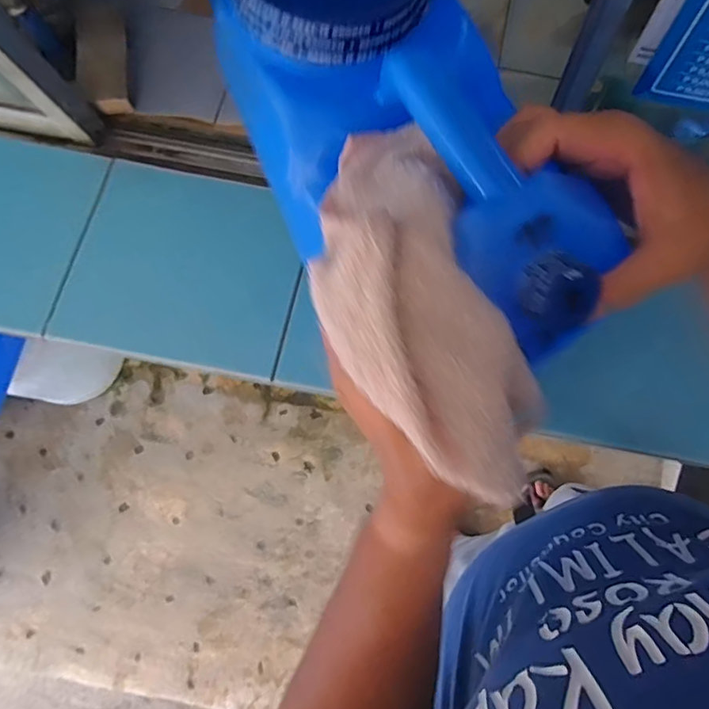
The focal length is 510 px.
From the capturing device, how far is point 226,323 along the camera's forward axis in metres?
0.82

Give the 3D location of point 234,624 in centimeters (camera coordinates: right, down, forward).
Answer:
(-30.2, 71.7, 150.3)

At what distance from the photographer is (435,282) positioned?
0.23 metres

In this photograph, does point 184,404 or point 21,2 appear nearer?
point 21,2

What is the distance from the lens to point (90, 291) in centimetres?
74.2

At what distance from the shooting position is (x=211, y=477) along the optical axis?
5.244 feet

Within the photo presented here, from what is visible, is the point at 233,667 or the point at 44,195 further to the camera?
the point at 233,667

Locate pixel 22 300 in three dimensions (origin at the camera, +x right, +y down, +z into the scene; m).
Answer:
(-0.519, -0.094, 0.907)

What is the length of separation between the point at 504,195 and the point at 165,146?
68.4 centimetres

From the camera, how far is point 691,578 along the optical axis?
28.0 centimetres

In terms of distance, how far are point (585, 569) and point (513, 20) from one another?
0.80m

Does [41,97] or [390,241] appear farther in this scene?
[41,97]

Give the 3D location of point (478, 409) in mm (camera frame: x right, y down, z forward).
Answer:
(60, 25, 239)

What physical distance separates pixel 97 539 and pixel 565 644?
5.160 ft

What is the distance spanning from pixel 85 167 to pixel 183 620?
1220 millimetres

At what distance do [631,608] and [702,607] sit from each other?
1.43 inches

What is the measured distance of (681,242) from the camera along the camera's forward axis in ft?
0.85

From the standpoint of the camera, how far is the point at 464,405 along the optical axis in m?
0.24

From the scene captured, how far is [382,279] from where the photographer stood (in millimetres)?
235

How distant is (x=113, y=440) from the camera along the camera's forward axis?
1.65 metres

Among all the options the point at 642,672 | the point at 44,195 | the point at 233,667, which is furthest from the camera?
the point at 233,667

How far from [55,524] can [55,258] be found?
99.5cm

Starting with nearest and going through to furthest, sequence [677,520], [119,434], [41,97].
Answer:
[677,520] < [41,97] < [119,434]
